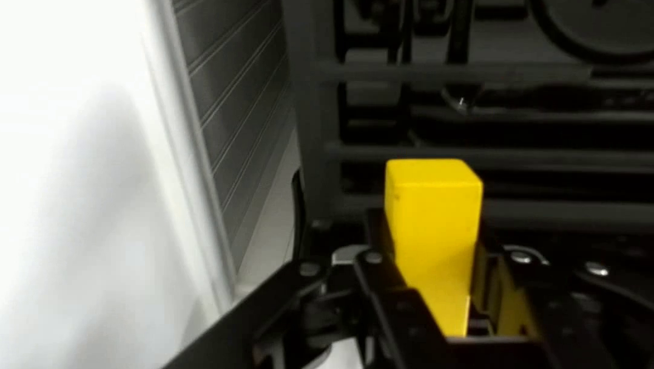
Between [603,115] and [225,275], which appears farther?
[225,275]

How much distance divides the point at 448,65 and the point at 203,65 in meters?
0.196

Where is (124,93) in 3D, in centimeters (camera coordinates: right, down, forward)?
(-12.0, -5.4, 26.9)

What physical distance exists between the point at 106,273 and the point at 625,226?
312 mm

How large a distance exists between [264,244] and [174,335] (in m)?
0.142

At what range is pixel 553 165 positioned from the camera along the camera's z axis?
0.262 m

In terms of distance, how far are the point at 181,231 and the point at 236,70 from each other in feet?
0.540

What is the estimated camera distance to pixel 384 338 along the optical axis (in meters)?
0.088

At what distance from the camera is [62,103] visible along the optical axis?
22.0cm

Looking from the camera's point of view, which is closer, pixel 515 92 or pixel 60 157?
pixel 60 157

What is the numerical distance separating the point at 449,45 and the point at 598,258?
17.6cm

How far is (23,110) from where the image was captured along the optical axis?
197 millimetres

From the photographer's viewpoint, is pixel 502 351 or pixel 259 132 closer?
pixel 502 351

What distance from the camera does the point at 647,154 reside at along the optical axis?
0.252 meters

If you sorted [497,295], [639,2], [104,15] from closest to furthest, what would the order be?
[497,295] < [639,2] < [104,15]

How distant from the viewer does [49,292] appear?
21.7 centimetres

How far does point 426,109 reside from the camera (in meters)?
0.264

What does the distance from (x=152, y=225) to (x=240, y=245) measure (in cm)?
13.7

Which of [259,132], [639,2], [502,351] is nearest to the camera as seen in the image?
[502,351]

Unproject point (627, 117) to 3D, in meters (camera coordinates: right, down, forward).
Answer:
(0.174, -0.039, 0.252)

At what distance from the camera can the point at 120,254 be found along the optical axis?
269 millimetres

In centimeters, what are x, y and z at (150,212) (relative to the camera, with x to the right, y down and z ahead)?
(-11.8, 1.9, 30.1)

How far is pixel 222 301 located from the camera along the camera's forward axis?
38.8 centimetres
